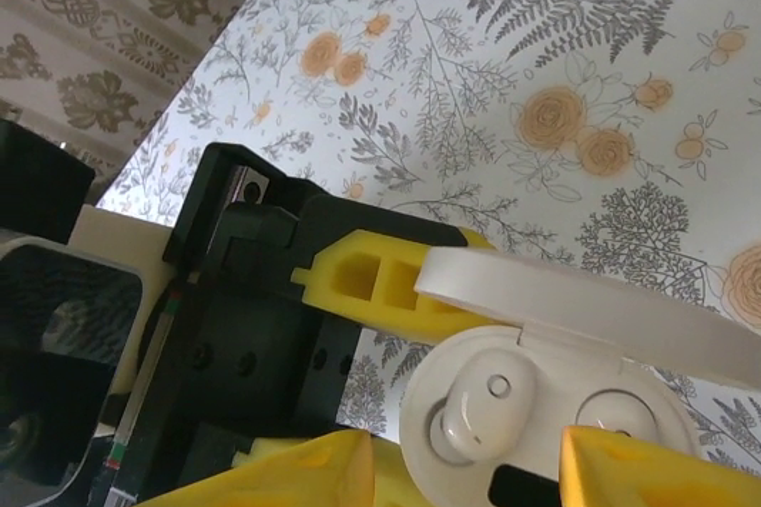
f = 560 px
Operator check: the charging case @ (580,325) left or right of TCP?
right
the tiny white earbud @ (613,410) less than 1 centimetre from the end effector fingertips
no
